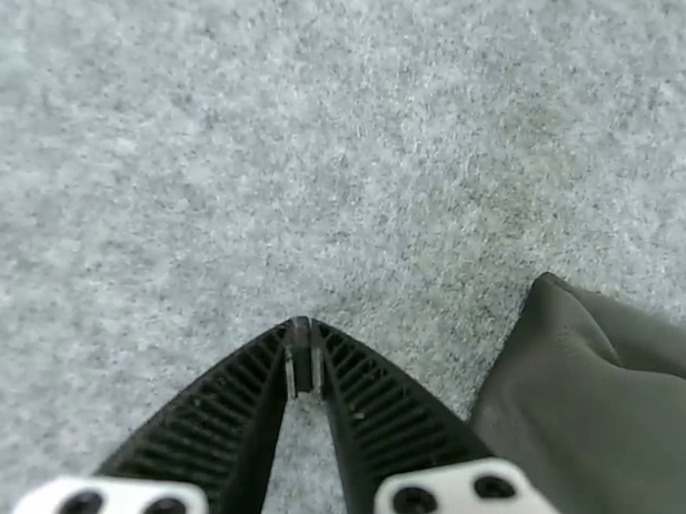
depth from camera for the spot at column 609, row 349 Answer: 14.2 cm.
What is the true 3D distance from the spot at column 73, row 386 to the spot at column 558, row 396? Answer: 12.5 cm.
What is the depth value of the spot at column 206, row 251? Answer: 13.0 cm.
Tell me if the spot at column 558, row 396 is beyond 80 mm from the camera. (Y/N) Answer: Y.
